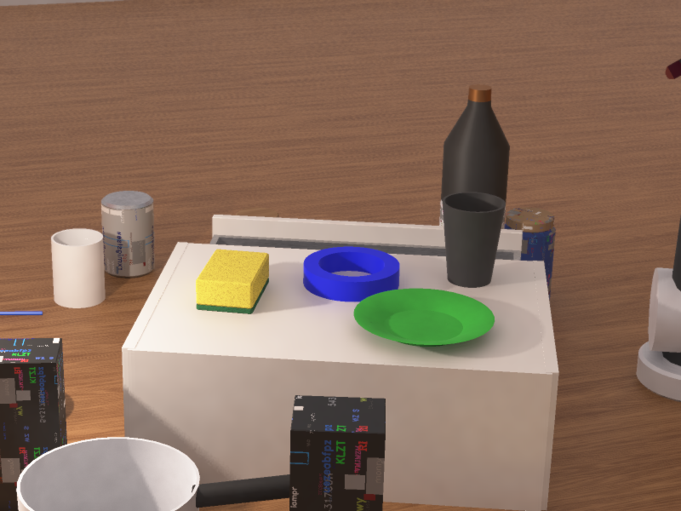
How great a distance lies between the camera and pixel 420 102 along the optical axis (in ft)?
9.901

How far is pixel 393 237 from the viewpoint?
6.235 feet

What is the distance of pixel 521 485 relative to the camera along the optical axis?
1.506 meters

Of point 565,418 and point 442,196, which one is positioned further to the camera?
point 442,196

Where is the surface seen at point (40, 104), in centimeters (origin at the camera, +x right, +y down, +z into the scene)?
(-60.5, -30.5, 293.4)

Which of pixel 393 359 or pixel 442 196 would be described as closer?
pixel 393 359

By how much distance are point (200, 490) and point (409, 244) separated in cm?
63.3

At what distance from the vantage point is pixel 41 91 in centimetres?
302.5

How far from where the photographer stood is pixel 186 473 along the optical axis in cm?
141.4

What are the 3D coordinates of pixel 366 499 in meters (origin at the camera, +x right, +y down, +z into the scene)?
(0.022, 0.208, 1.242)

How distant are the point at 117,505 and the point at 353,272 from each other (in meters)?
0.409

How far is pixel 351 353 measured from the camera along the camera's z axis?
1492 millimetres

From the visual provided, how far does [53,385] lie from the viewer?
144.0 cm

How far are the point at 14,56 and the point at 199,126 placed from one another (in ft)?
2.316

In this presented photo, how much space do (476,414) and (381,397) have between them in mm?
98

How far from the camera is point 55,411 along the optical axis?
1.451 metres
